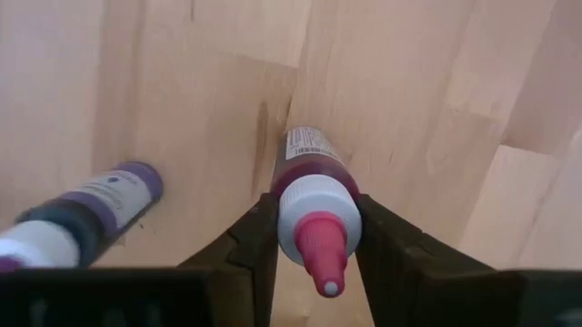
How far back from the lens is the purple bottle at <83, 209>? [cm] 12.5 centimeters
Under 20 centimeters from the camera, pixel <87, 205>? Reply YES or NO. YES
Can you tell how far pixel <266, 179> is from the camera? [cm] 19.1 centimeters
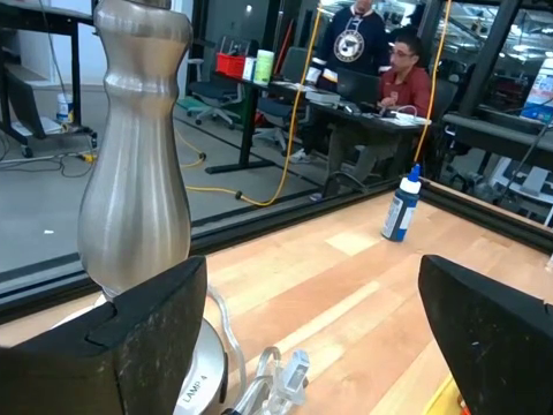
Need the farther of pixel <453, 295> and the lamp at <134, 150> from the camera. the lamp at <134, 150>
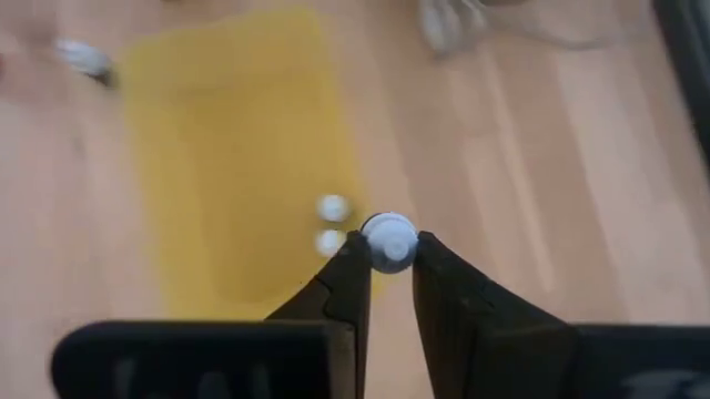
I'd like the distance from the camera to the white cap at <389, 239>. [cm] 9.8 centimeters
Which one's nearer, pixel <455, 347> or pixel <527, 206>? pixel <455, 347>
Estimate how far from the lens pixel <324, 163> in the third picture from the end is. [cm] 10.6 centimeters
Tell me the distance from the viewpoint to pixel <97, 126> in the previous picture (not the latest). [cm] 305.1 centimeters
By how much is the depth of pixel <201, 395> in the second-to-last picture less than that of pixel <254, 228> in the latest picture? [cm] 4.7 centimeters
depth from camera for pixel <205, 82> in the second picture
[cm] 410.9 centimeters
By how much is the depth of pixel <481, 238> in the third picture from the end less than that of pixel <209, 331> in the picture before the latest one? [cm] 7.3 centimeters
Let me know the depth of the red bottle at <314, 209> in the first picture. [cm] 8.8 centimeters
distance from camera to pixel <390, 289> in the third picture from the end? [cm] 7.3 centimeters
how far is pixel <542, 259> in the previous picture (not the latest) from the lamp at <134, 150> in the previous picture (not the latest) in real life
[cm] 69.3 centimeters
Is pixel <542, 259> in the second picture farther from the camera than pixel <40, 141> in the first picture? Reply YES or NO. YES
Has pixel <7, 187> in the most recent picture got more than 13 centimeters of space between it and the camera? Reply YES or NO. YES
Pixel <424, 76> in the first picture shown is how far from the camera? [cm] 17.8 centimeters
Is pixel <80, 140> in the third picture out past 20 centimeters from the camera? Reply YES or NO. YES
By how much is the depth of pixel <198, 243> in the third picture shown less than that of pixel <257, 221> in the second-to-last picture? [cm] 24.9 centimeters
